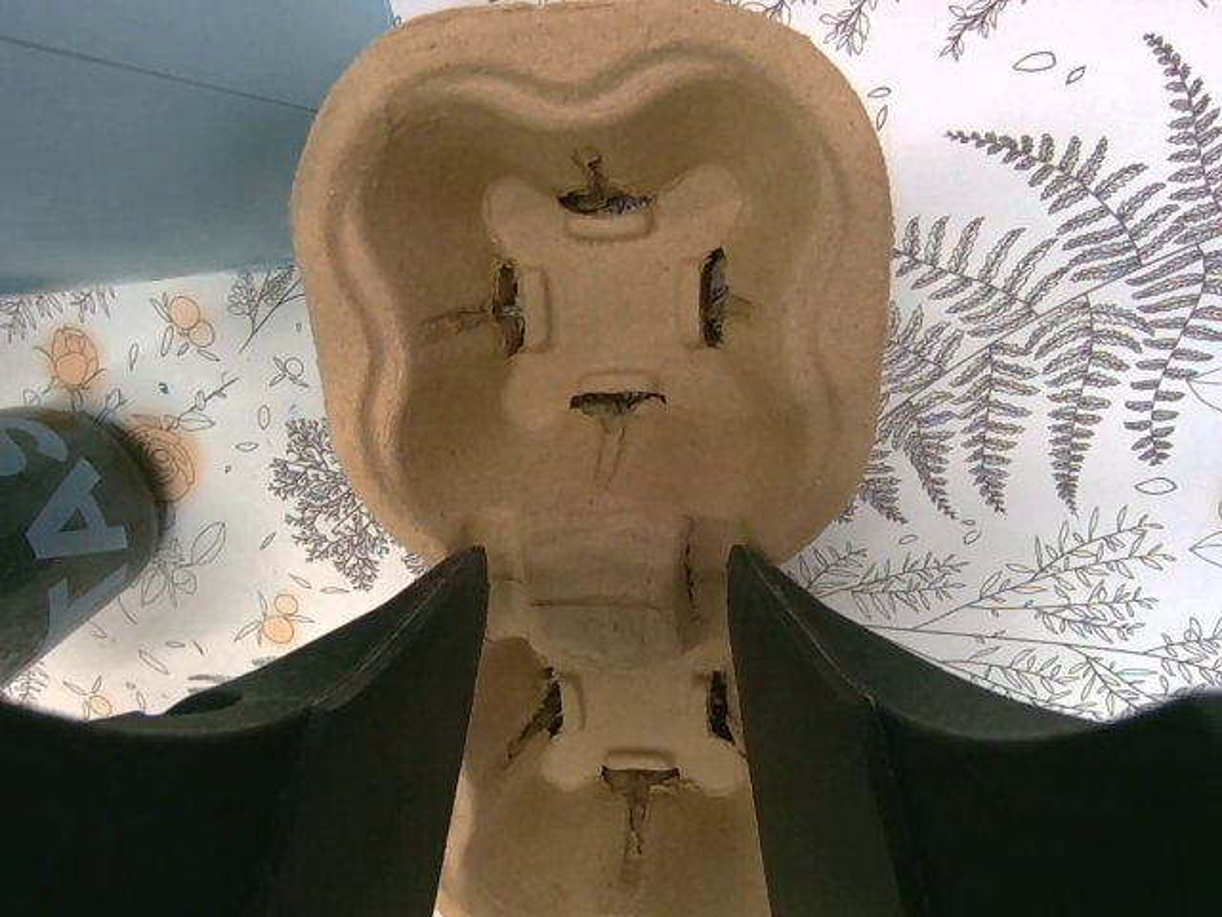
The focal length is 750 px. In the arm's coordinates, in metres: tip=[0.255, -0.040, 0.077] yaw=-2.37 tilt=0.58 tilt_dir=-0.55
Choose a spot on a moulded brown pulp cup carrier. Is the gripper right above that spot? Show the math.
Moulded brown pulp cup carrier: pixel (592, 228)
Where the gripper would land: (608, 555)
Offset right in the image ≈ -0.009 m
Offset up in the image ≈ 0.064 m
Image right, in the arm's axes = (cos(yaw), sin(yaw)) = (cos(-2.37), sin(-2.37)) = (-0.717, -0.697)
Image up, in the arm's axes = (-sin(yaw), cos(yaw)) = (0.697, -0.717)
Move = offset right × image right + offset up × image up = -0.009 × (-0.717, -0.697) + 0.064 × (0.697, -0.717) = (0.051, -0.040) m
New position = tip + move = (0.255, -0.040) + (0.051, -0.040) = (0.306, -0.080) m
Length of the move = √(0.051² + (-0.040)²) = 0.065 m
Lined up (within 0.02 m)? 0.065 ≥ 0.02, so no
